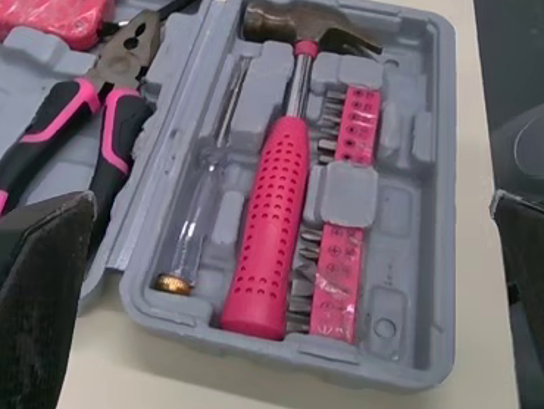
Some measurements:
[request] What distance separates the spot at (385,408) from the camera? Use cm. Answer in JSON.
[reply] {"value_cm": 21.3}
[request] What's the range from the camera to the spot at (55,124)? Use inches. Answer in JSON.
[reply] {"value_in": 9.7}
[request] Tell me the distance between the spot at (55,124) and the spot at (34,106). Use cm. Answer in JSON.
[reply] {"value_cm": 2.4}
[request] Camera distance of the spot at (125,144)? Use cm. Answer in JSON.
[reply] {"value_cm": 24.8}
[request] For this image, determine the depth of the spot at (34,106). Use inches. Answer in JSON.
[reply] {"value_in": 10.3}
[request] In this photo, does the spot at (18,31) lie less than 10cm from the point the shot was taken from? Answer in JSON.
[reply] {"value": false}
